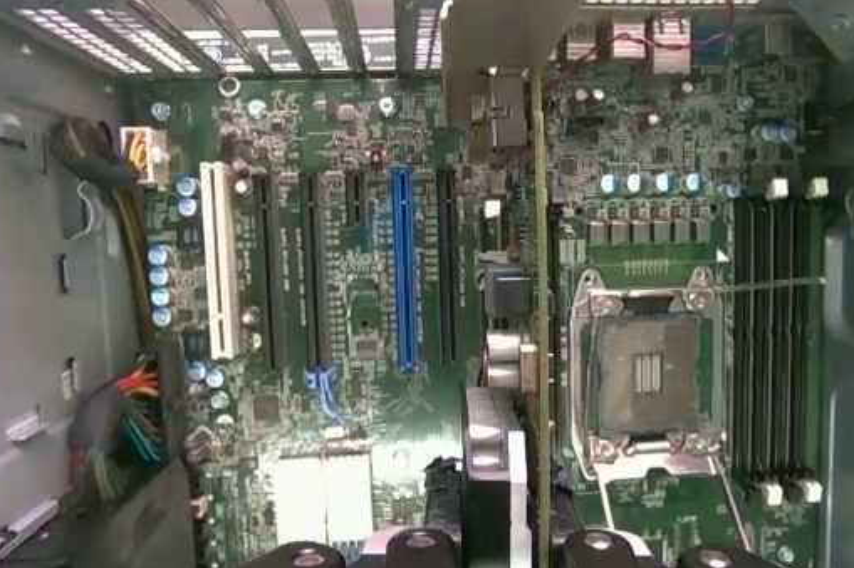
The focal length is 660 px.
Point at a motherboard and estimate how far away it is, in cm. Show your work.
Location: (329, 228)
Opposite edges: (155, 307), (818, 305)
Size in pixels = sqrt((818 - 155)^2 + (307 - 305)^2) = 663 px
True size ≈ 31.4 cm
Depth = focal length * true size / size in pixels = 660 * 31.4 / 663 = 31.3 cm
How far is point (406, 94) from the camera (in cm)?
30.0
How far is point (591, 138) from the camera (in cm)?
30.8
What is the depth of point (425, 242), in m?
0.305
